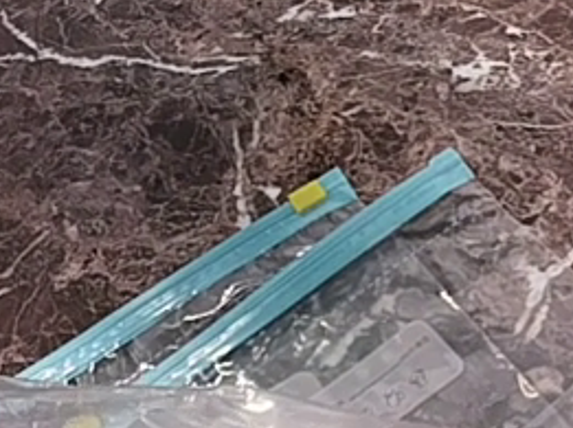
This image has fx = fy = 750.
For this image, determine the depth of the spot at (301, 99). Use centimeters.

Close to 36 centimeters.

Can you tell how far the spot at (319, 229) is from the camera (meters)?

Depth: 0.31 meters.

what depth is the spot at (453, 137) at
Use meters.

It's roughly 0.32 meters from the lens.

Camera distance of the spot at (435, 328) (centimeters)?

Roughly 27 centimeters from the viewpoint.

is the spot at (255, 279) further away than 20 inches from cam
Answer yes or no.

no

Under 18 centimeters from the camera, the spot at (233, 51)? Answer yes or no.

no

